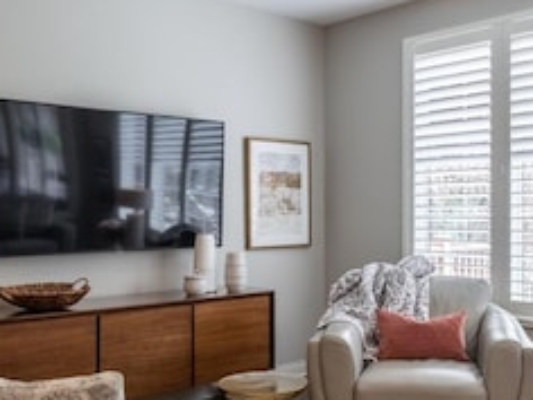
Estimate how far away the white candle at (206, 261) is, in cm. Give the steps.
Edge pixels: (206, 233), (205, 283)
Physical size ≈ 31.0 cm
Size in the image = √((206 - 205)² + (283 - 233)²) = 50 px
Focal length ≈ 670 px
Distance = focal length × physical size / size in the image = 670 × 31.0 / 50 = 415.4 cm
